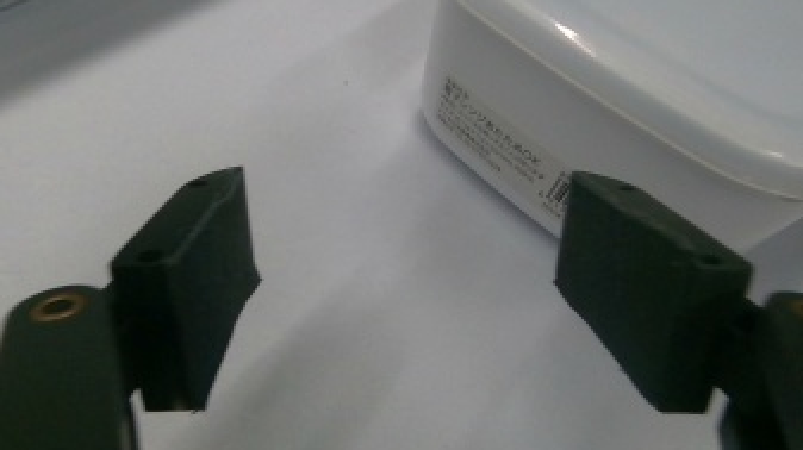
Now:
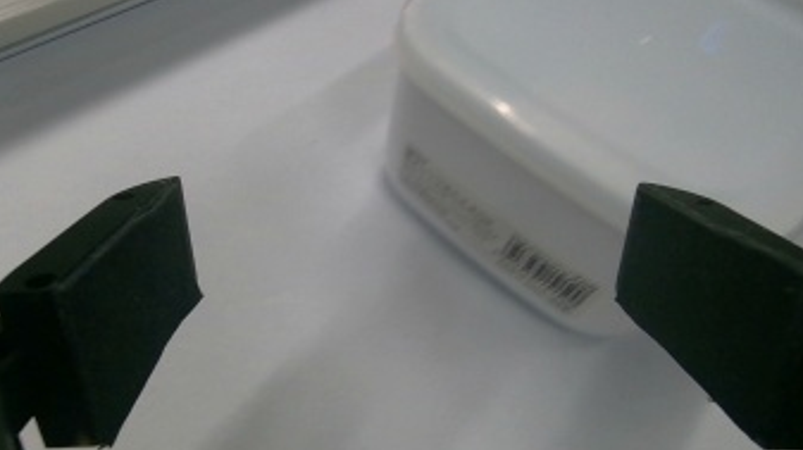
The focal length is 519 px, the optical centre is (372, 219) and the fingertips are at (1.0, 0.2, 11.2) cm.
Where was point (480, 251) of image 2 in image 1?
[523, 193]
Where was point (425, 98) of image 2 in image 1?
[474, 23]
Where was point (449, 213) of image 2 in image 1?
[491, 152]
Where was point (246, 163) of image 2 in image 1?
[274, 105]
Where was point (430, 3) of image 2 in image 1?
out of view
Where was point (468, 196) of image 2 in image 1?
[513, 132]
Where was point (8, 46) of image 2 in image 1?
out of view
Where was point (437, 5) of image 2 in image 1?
out of view
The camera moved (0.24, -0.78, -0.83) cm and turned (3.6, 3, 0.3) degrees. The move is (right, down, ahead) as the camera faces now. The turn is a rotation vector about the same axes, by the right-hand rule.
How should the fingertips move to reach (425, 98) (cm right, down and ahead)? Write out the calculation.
Match in image 1: (474, 23)
Lens distortion: small
With the camera's turn undone = (474, 23) rotated by (-3.6, -3, -0.3) degrees = (443, 61)
Disparity in y = 61 - 98 = -37 px
Pixels from centre = 61 - 219 = -158 px
Depth = (focal length * move down - pixels from centre * move ahead) / disparity = (519 * (-0.78) - (-158) * (-0.83)) / (-37) = (-404.82 - 131.14) / (-37) = -535.96 / (-37) = 14.5 cm
Right of the camera = (x - centre x) * depth / focal length = (425 - 372) * 14.5 / 519 = 1.5 cm
Down from the camera = (y - centre y) * depth / focal length = (98 - 219) * 14.5 / 519 = -3.4 cm
From the fingertips = (right, down, depth) - fingertips = (1.5, -3.4, 14.5) - (1.0, 0.2, 11.2) = (0.5, -3.6, 3.3) cm
If I closed now, would that point be between the fingertips? no
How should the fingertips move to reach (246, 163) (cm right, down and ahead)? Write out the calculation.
Match in image 1: (274, 105)
Lens distortion: small
With the camera's turn undone = (274, 105) rotated by (-3.6, -3, -0.3) degrees = (246, 138)
Disparity in y = 138 - 163 = -25 px
Pixels from centre = 138 - 219 = -81 px
Depth = (focal length * move down - pixels from centre * move ahead) / disparity = (519 * (-0.78) - (-81) * (-0.83)) / (-25) = (-404.82 - 67.23) / (-25) = -472.05 / (-25) = 18.9 cm
Right of the camera = (x - centre x) * depth / focal length = (246 - 372) * 18.9 / 519 = -4.6 cm
Down from the camera = (y - centre y) * depth / focal length = (163 - 219) * 18.9 / 519 = -2.0 cm
From the fingertips = (right, down, depth) - fingertips = (-4.6, -2.0, 18.9) - (1.0, 0.2, 11.2) = (-5.6, -2.2, 7.7) cm
If I closed now, would that point be between the fingertips? no
